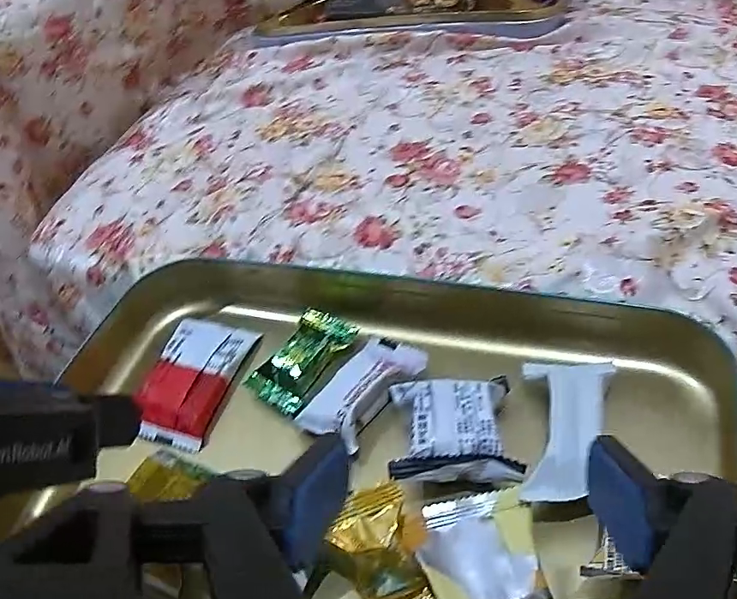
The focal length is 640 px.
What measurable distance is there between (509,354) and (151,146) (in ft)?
1.166

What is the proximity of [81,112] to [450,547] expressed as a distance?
0.499m

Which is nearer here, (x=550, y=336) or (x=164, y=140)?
(x=550, y=336)

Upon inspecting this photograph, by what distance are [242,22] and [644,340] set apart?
58.2 centimetres

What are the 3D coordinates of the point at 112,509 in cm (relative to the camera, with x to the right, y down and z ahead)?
(-3.7, 2.9, 8.2)

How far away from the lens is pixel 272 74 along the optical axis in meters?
0.563

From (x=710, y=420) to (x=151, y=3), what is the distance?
58.7 centimetres

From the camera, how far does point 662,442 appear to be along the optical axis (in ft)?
0.810

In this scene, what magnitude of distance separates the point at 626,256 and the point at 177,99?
0.444m

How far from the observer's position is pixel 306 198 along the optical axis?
40.0 centimetres

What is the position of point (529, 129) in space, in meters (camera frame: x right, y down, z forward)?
(0.106, -0.115, 0.413)

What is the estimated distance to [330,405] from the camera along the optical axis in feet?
0.925

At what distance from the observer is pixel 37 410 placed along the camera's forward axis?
13.5 centimetres

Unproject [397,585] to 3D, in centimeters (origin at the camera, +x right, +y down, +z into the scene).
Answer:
(0.8, 10.5, 21.8)

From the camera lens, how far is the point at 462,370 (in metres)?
0.297

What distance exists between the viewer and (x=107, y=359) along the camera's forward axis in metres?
0.329

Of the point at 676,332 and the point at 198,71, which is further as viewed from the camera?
the point at 198,71

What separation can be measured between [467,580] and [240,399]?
0.153 meters

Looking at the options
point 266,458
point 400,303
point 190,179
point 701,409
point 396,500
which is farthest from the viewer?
point 190,179

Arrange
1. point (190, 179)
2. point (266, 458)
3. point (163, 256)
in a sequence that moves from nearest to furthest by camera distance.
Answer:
point (266, 458), point (163, 256), point (190, 179)

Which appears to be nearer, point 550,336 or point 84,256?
point 550,336

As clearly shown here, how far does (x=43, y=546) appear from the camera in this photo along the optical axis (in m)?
0.074

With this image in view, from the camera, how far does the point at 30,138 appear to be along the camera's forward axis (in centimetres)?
49.9
